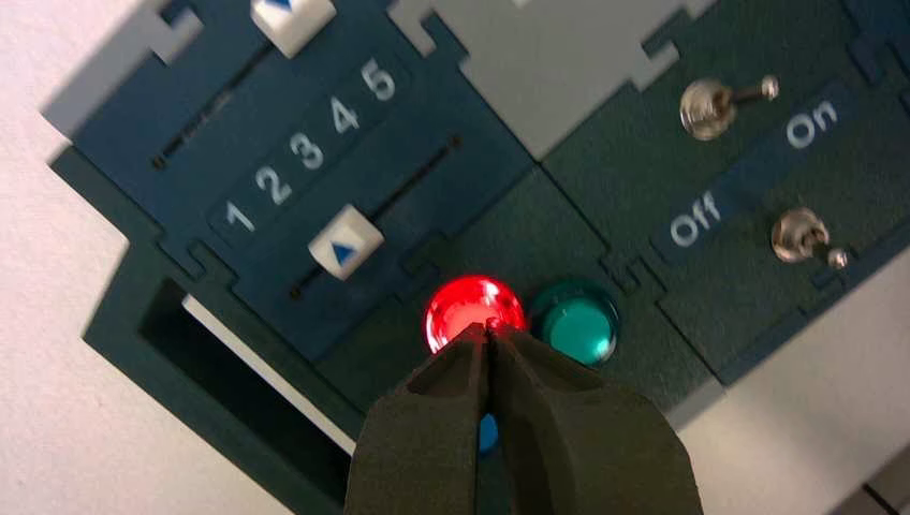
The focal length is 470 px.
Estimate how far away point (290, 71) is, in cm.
13.3
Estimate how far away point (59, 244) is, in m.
0.225
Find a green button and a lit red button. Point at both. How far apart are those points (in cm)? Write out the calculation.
Green button: at (575, 323), depth ~ 14.7 cm
Lit red button: at (469, 307), depth ~ 14.7 cm
Gap in the image plane ~ 3.4 cm
Depth gap = 14.7 - 14.7 = 0.0 cm
Straight-line distance = sqrt(gap in the image plane**2 + depth gap**2) = sqrt(3.4**2 + 0.0**2) = 3.4 cm
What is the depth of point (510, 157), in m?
0.142
